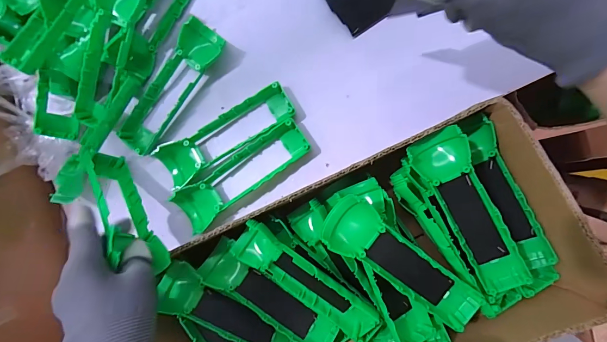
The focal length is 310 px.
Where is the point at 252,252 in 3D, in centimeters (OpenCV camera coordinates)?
(-5.7, 9.1, 34.4)

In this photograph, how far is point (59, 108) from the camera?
1.257ft

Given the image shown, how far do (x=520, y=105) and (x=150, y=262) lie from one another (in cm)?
46.7

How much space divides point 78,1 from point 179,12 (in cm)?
9.9

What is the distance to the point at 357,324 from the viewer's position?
0.328 metres

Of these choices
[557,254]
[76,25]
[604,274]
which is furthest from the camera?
[76,25]

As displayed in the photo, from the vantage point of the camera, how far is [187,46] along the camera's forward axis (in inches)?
13.64

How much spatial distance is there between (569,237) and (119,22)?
482 millimetres

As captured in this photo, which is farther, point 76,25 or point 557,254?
point 76,25

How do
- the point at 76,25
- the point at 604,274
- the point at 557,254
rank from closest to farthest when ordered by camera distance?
the point at 604,274, the point at 557,254, the point at 76,25

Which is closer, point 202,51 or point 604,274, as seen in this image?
point 604,274

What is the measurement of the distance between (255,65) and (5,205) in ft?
1.084

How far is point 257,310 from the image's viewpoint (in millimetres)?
332

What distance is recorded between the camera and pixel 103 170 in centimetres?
35.0

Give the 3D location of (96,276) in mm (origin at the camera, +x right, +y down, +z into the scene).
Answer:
(-150, 77, 223)

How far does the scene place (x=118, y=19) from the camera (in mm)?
324

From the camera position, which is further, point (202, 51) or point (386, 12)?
point (202, 51)

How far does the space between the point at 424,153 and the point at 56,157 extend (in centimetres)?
43.3

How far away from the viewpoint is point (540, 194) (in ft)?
0.921

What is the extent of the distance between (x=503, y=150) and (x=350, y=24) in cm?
20.2

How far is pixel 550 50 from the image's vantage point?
0.174 metres

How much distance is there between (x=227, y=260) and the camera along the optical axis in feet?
1.177

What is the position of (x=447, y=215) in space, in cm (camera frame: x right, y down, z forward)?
(13.9, 4.3, 29.7)
